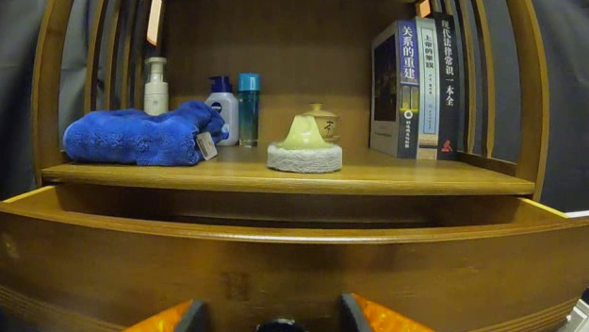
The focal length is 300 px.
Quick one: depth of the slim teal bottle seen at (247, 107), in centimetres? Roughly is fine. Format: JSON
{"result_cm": 52}
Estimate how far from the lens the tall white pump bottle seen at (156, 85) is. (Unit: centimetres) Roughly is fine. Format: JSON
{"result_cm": 48}
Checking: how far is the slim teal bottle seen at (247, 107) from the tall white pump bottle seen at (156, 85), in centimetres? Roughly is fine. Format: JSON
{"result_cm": 17}
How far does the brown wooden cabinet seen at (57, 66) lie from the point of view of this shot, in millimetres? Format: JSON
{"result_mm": 235}
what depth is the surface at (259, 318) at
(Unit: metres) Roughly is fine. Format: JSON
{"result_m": 0.14}
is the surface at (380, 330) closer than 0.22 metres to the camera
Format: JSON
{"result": true}
